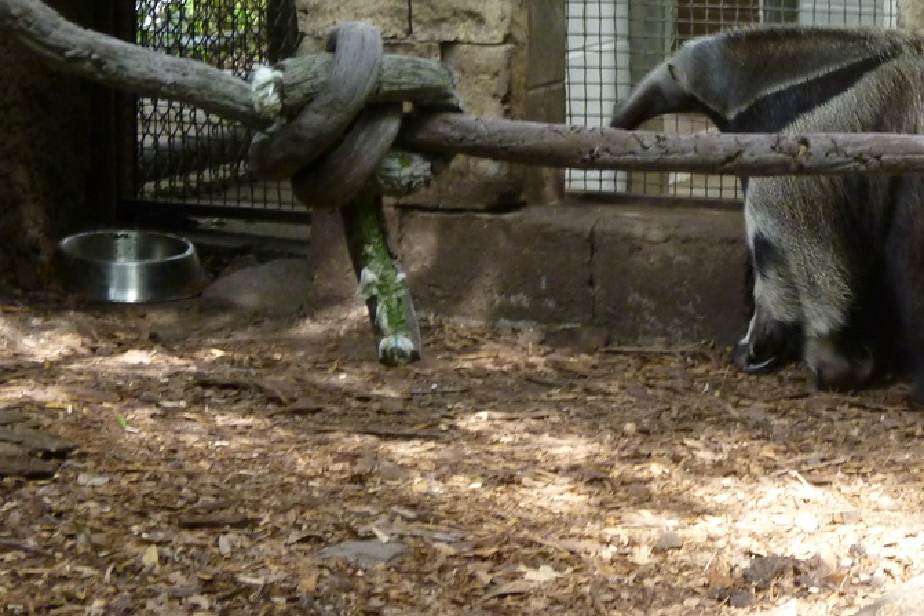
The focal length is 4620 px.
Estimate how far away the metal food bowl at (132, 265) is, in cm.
774.6
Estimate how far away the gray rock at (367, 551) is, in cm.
612.5
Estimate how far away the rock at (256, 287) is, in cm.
760.5
